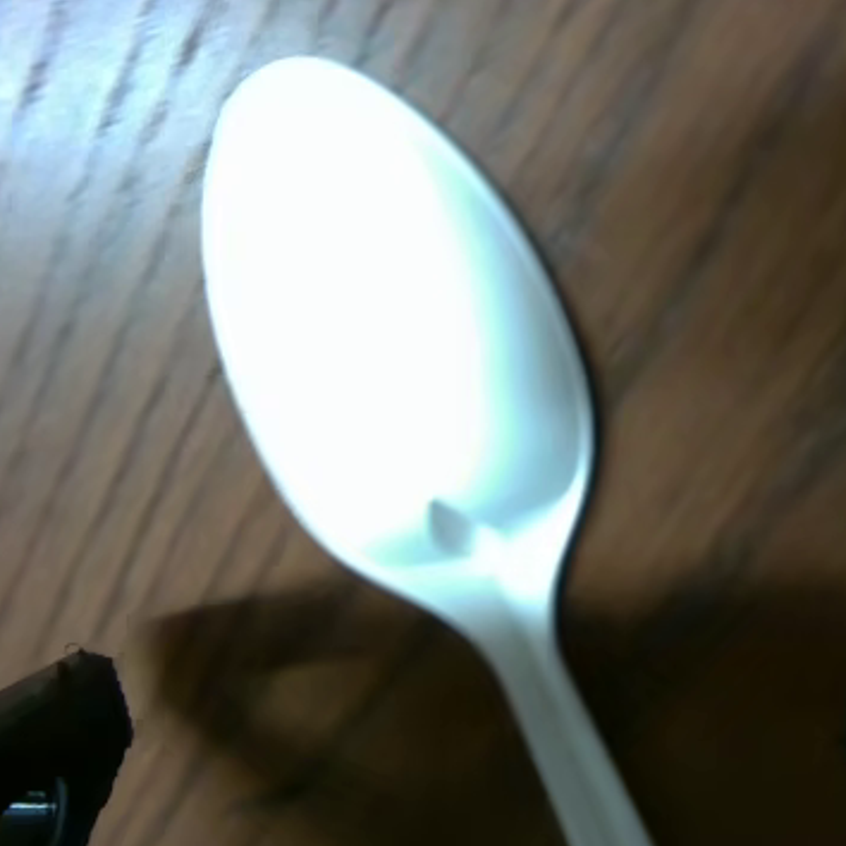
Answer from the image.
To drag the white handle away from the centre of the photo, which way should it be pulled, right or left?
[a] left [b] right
[b]
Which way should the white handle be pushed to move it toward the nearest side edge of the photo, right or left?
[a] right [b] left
[a]
